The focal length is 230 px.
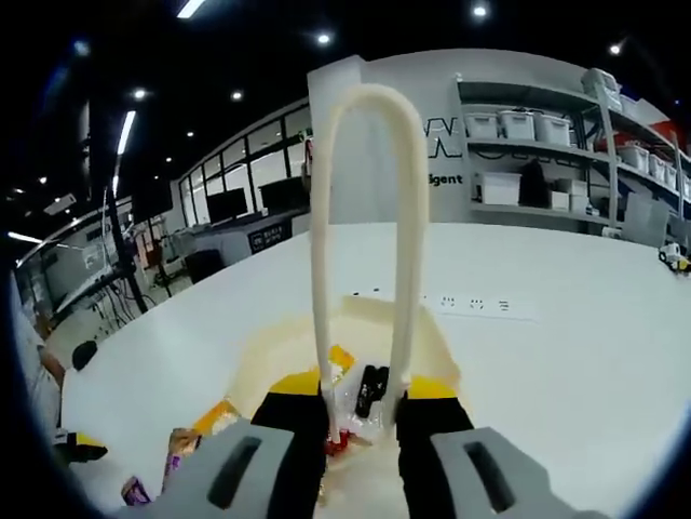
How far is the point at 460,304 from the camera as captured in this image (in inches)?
11.94

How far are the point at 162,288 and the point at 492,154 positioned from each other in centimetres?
480.7

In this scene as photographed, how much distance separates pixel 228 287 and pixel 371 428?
0.469 meters

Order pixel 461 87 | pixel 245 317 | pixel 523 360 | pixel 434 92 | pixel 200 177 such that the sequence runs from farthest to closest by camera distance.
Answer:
pixel 200 177, pixel 434 92, pixel 461 87, pixel 245 317, pixel 523 360

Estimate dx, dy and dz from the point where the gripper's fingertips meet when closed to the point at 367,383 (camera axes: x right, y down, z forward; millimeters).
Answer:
(-3, 34, 38)

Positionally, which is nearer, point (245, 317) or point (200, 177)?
point (245, 317)

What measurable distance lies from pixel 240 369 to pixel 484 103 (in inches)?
105.07

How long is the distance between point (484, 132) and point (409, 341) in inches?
79.81

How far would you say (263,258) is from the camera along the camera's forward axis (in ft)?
2.143

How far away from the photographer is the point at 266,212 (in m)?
2.041

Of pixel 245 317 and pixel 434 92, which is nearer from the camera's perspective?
pixel 245 317

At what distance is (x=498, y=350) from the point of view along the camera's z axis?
203 millimetres

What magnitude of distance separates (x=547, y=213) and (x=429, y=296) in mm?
1826

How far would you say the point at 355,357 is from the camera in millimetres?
220

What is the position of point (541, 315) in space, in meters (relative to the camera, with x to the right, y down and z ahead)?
(0.255, 0.062, 0.235)

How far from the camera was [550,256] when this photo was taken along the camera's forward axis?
404 millimetres

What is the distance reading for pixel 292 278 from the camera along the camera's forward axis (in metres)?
0.476

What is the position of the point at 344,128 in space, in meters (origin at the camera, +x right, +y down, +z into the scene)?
(-0.133, -1.530, 2.110)

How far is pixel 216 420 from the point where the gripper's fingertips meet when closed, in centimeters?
15.3

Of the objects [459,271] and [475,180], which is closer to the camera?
[459,271]

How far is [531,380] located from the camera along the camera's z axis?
15.3 centimetres

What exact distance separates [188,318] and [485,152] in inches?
101.12

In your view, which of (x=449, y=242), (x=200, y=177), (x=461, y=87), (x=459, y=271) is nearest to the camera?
(x=459, y=271)

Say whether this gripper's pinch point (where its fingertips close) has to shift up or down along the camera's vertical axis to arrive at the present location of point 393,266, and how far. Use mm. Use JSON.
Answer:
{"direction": "up", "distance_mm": 64}

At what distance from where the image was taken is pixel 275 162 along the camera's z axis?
334.7 cm

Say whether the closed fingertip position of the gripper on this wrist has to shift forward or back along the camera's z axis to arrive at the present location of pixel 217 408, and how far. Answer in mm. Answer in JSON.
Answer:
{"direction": "forward", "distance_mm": 23}

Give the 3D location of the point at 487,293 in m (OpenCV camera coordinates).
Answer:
(0.205, 0.036, 0.317)
